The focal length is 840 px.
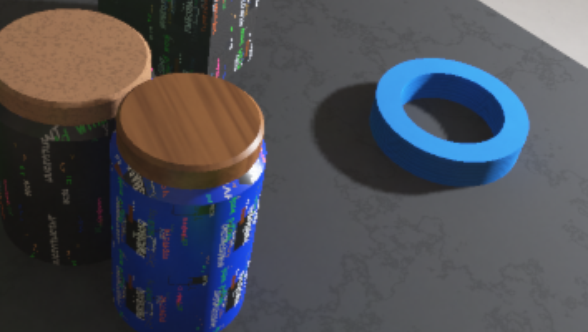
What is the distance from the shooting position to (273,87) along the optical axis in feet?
2.022

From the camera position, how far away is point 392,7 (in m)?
0.714

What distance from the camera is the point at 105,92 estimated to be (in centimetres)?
40.5

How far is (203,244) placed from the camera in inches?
15.47

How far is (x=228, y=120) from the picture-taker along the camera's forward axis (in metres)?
0.384

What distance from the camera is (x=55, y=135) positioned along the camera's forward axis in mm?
406

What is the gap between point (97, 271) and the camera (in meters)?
0.480
